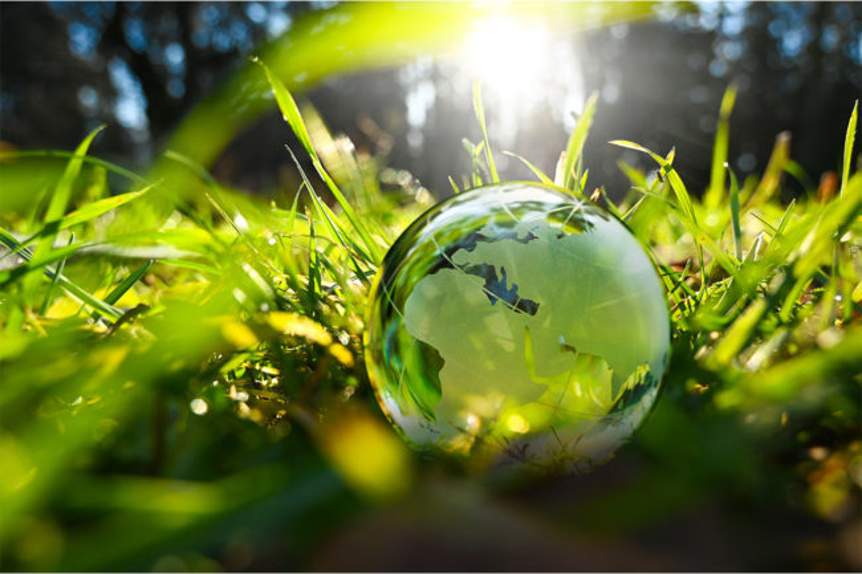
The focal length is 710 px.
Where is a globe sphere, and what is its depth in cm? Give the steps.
Pixel: (516, 329)
Edges: (370, 310), (667, 350)
Apparent size = √((667 − 370)² + (350 − 310)²) = 300 px
Physical size ≈ 5.5 cm
Distance from the camera = focal length × physical size ÷ apparent size = 710 × 5.5 ÷ 300 = 13.0 cm
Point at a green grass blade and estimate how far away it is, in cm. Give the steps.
Pixel: (316, 159)
Edges: (257, 58), (377, 260)
Apparent size = √((377 − 257)² + (260 − 58)²) = 235 px
Physical size ≈ 5.5 cm
Distance from the camera = focal length × physical size ÷ apparent size = 710 × 5.5 ÷ 235 = 16.6 cm
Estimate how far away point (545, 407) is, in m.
0.122
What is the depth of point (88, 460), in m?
0.116
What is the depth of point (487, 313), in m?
0.130
